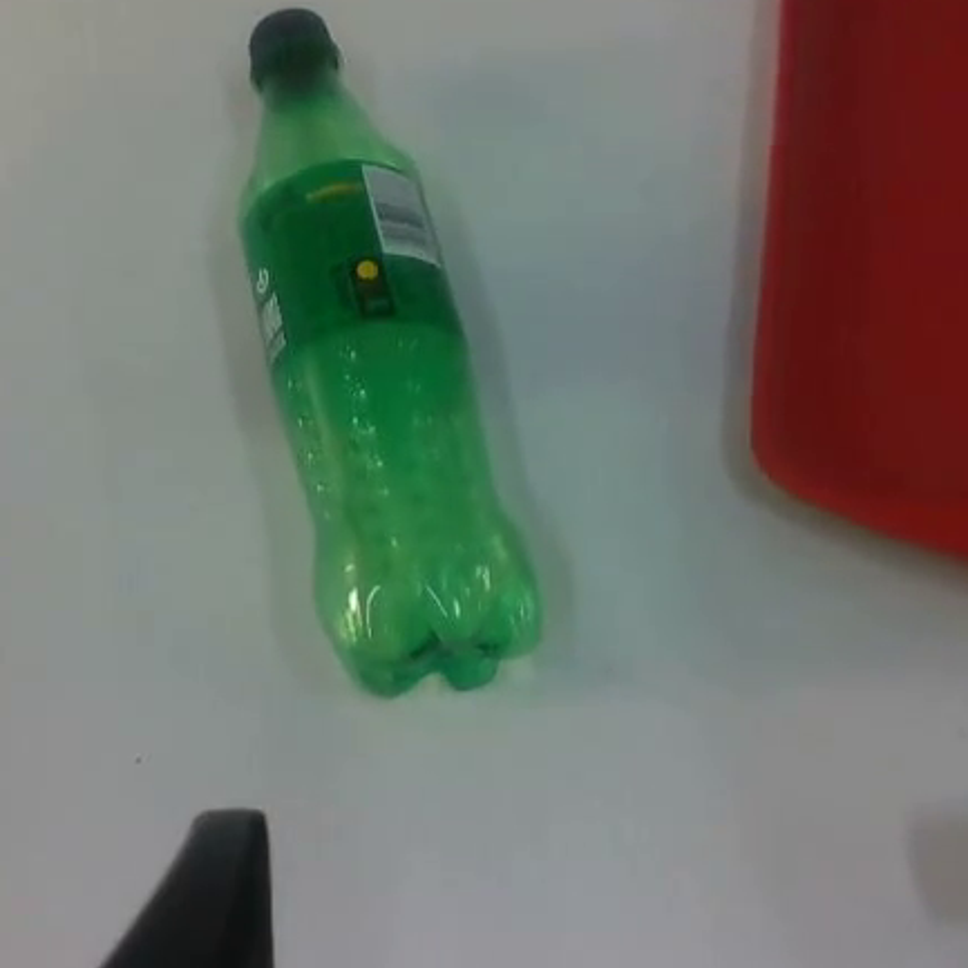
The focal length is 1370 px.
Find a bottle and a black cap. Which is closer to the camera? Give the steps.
Bottle: at (423, 586), depth ~ 36.5 cm
Black cap: at (289, 43), depth ~ 45.8 cm
Depths: 36.5 < 45.8
Closer: bottle
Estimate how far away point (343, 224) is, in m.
0.400
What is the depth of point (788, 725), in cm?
39.2
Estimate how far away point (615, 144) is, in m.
0.483
